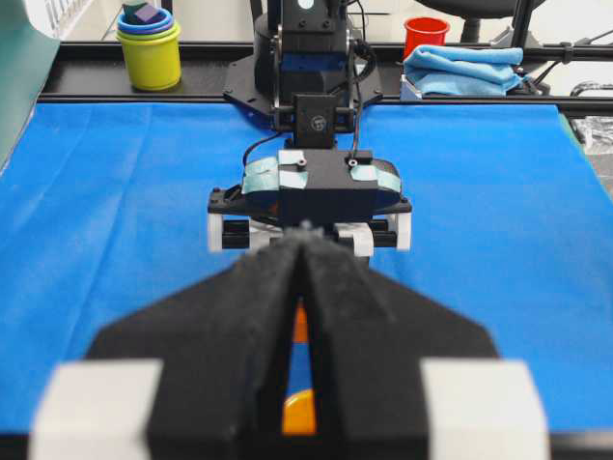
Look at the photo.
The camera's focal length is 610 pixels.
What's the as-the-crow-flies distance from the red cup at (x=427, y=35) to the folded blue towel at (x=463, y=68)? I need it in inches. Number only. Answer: 3.7
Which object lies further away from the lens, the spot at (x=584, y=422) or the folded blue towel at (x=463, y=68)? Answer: folded blue towel at (x=463, y=68)
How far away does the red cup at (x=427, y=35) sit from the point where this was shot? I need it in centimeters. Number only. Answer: 88.8
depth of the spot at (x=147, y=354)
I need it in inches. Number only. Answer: 2.5
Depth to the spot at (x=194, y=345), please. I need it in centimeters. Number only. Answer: 6.4
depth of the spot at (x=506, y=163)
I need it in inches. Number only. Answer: 27.1
